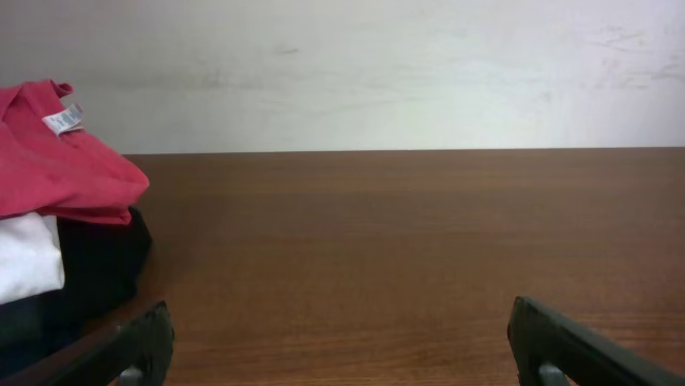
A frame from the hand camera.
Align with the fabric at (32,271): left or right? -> Left.
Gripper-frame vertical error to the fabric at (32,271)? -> Down: 0.080 metres.
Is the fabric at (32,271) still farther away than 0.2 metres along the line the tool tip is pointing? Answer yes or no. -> No.
